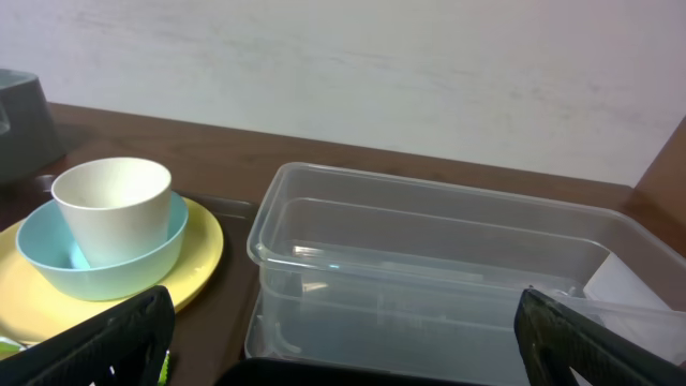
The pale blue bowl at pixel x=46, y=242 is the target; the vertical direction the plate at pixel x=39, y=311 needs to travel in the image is up.
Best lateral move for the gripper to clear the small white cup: right.
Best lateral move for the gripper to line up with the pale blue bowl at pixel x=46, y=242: left.
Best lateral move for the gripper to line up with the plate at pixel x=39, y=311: left.
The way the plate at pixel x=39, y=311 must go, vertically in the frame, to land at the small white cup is up.
